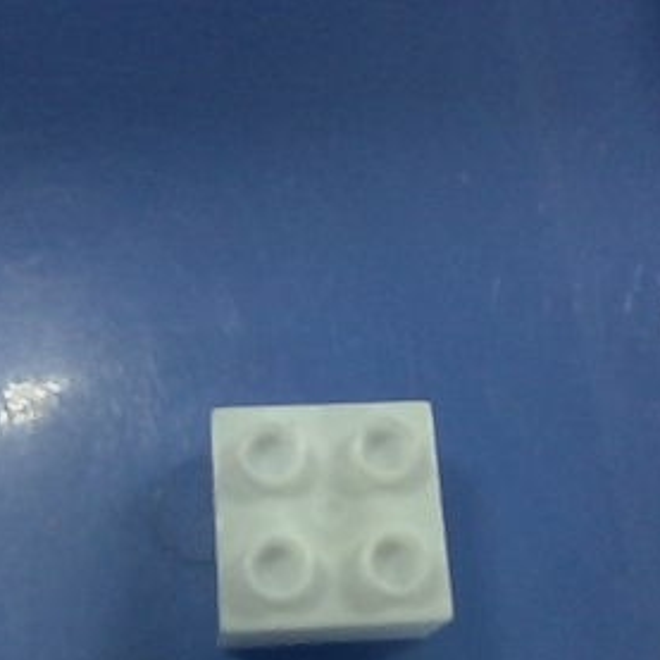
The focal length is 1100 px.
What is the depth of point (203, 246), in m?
0.187
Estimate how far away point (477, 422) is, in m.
0.181
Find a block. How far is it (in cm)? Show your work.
Position in the image: (325, 489)
Edges: (327, 406), (336, 640)
Size in pixels = √((336 - 327)² + (640 - 406)²) = 234 px
Physical size ≈ 3.3 cm
Depth = focal length · physical size / size in pixels = 1100 · 3.3 / 234 = 15.5 cm
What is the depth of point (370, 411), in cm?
15.8
